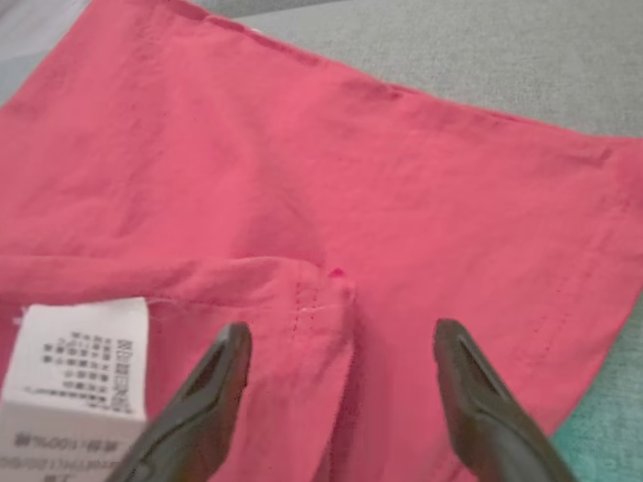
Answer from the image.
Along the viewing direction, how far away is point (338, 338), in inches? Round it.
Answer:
Roughly 4 in
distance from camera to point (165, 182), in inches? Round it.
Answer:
Roughly 7 in
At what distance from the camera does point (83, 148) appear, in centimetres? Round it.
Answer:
Roughly 20 cm
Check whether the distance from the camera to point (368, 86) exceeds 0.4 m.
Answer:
No
